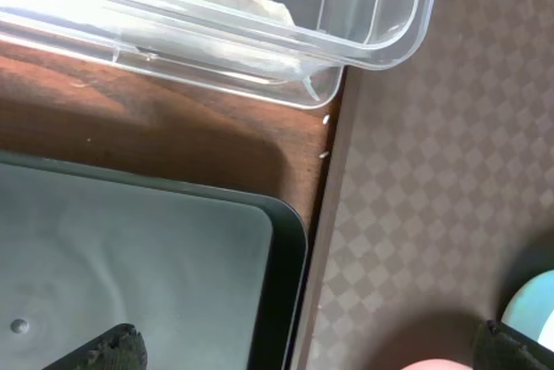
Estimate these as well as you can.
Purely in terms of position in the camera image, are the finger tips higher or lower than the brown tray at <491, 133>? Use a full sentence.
The finger tips are lower in the camera image.
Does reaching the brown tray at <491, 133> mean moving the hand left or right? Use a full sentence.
To center on the brown tray at <491, 133>, the arm must translate right.
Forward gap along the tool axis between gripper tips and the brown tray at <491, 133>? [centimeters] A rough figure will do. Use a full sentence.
Measured along the approach axis, the fingertips are short of the brown tray at <491, 133> by 20 cm.
